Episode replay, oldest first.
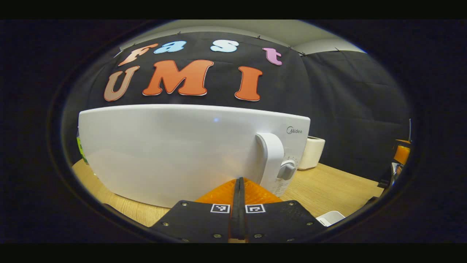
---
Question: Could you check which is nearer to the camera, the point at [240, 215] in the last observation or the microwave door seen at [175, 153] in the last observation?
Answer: the point at [240, 215] in the last observation

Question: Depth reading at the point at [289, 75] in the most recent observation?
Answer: 773 mm

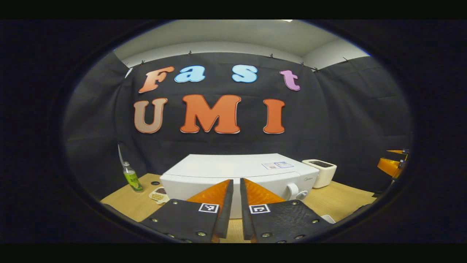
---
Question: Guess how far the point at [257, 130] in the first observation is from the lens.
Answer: 144 mm

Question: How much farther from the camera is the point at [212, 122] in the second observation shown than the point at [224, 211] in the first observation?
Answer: 698 mm

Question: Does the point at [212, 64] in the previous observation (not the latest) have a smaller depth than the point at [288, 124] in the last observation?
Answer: yes

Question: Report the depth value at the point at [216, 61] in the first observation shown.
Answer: 630 mm

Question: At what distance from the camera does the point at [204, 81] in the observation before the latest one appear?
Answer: 621 mm

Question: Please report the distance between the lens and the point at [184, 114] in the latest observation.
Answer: 740 mm

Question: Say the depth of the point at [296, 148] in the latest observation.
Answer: 840 mm

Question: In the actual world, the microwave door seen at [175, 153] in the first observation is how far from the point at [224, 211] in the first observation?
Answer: 93 mm

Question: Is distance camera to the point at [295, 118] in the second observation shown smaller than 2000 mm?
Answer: yes

